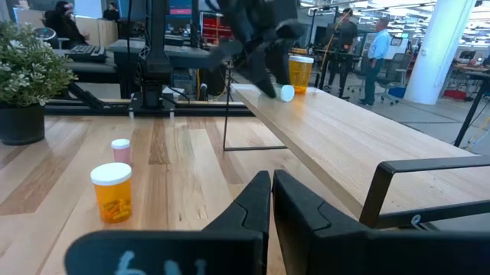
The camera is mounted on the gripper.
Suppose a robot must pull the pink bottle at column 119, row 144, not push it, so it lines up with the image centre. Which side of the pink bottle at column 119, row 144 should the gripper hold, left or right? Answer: right
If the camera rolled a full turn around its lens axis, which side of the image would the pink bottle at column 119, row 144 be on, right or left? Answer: left
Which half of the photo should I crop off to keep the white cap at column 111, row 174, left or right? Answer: right
